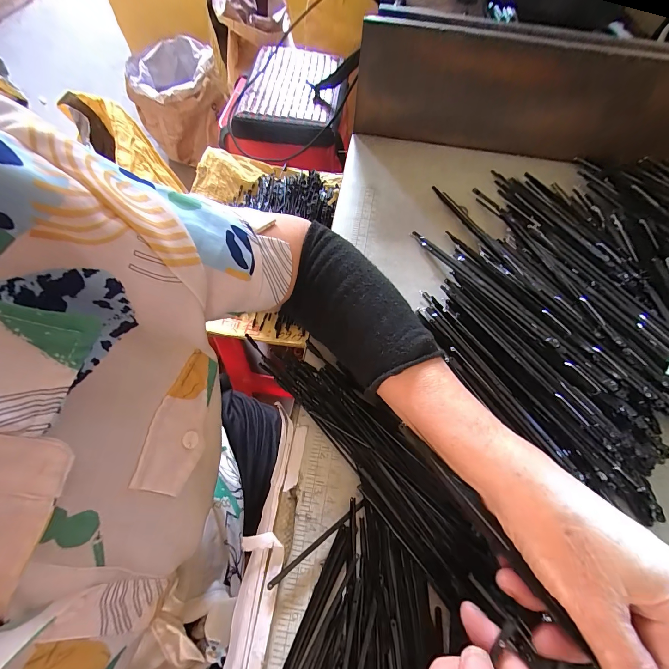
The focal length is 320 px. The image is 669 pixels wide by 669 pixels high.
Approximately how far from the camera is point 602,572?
0.141 m

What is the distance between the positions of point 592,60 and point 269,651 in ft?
2.154

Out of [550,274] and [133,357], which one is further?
[550,274]

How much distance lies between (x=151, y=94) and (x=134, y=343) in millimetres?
1199

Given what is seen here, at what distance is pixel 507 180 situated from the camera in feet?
1.352

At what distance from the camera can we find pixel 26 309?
0.134 metres

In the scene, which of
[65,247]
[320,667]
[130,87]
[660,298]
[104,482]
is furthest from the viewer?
[130,87]

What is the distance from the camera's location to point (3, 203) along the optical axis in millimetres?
125

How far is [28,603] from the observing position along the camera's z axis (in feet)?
0.485

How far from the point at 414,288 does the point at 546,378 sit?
0.462 feet

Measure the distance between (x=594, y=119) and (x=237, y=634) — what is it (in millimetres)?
636

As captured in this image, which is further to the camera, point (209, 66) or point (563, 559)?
point (209, 66)

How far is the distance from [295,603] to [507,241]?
1.228ft

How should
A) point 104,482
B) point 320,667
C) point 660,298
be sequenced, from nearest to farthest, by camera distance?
point 104,482, point 320,667, point 660,298

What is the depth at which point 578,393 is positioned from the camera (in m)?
0.251

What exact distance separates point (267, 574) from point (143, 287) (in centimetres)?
20.0

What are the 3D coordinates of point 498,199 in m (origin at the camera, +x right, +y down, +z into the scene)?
(0.206, -0.169, 0.398)

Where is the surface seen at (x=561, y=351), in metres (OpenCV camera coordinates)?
(0.190, 0.015, 0.266)

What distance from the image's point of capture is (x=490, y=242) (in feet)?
1.140

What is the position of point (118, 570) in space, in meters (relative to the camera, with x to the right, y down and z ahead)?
(-0.123, 0.135, 0.181)

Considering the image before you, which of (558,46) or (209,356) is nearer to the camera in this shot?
(209,356)

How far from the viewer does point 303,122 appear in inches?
28.34

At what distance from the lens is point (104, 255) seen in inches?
5.90
